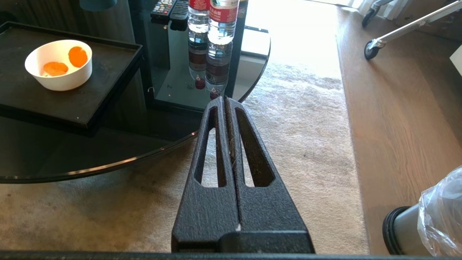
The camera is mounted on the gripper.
Would a 8 centimetres slot accommodate the small round glossy white bowl @ (53, 52) widthwise?
[A] No
[B] Yes
A
